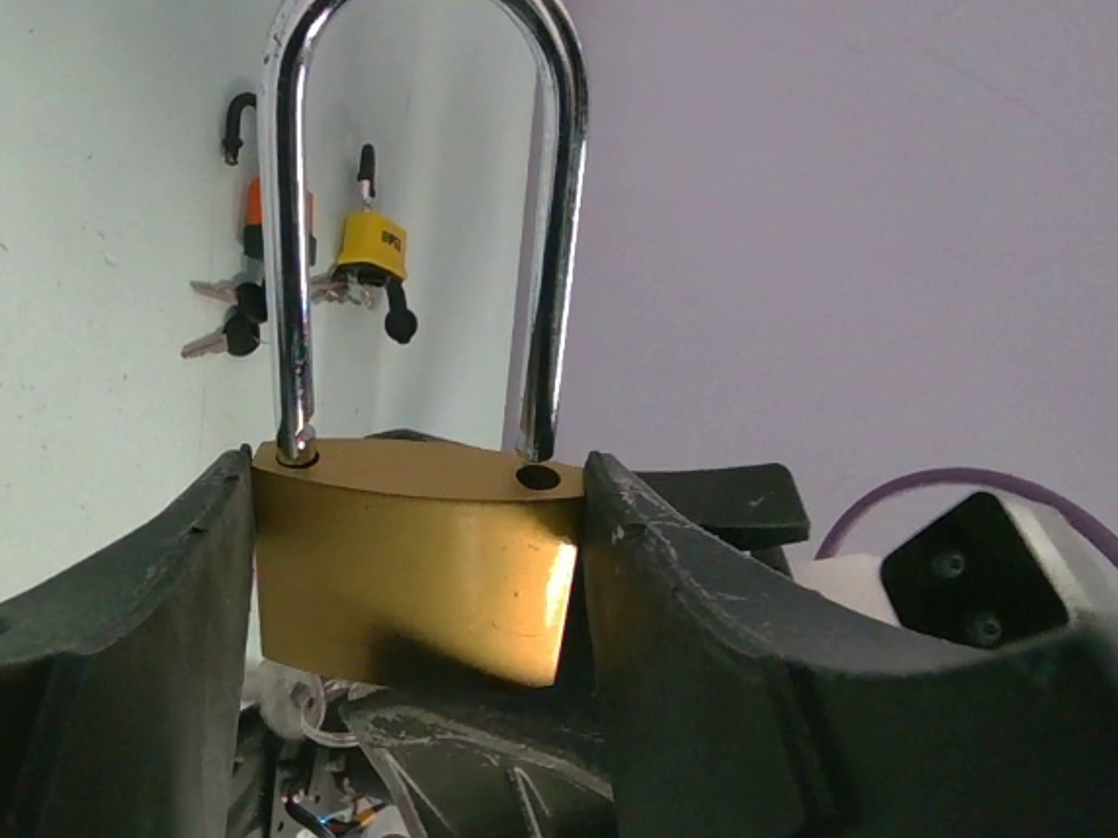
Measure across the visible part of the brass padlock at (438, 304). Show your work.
True size ≈ 4.5 cm
Edges: (268, 303), (567, 306)
Size in the image = √((567 - 268)² + (306 - 303)²) = 299 px
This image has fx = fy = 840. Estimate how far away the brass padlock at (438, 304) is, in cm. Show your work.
Distance from the camera = focal length · true size / size in the image = 840 · 4.5 / 299 = 12.6 cm
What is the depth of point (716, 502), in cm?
22.4
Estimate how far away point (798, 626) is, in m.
0.074
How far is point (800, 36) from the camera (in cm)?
76.4
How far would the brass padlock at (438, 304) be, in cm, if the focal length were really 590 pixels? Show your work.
Distance from the camera = focal length · true size / size in the image = 590 · 4.5 / 299 = 8.9 cm
